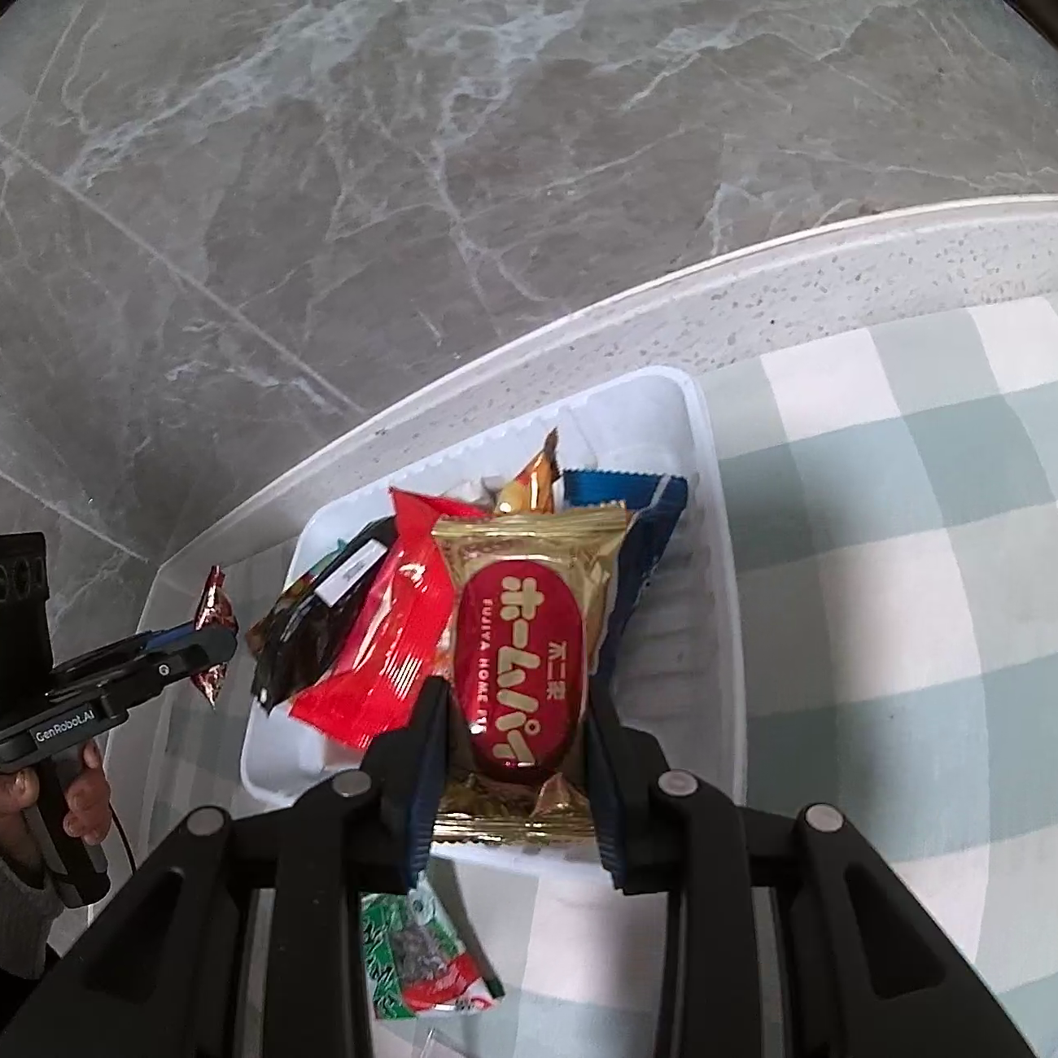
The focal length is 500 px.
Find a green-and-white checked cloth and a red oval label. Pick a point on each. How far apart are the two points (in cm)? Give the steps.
Green-and-white checked cloth: pixel (864, 541), depth ≈ 14.2 cm
Red oval label: pixel (520, 648), depth ≈ 10.2 cm
Difference across the image ≈ 12.2 cm
Depth difference = 14.2 - 10.2 = 4.0 cm
Straight-line distance = sqrt(difference across the image^2 + depth difference^2) = sqrt(12.2^2 + 4.0^2) = 12.8 cm
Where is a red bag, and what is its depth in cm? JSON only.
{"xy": [367, 696], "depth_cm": 18.3}
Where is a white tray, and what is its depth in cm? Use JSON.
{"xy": [679, 684], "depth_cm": 16.6}
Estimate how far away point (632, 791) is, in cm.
7.5
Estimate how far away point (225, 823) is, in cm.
6.2
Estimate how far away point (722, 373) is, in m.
0.20
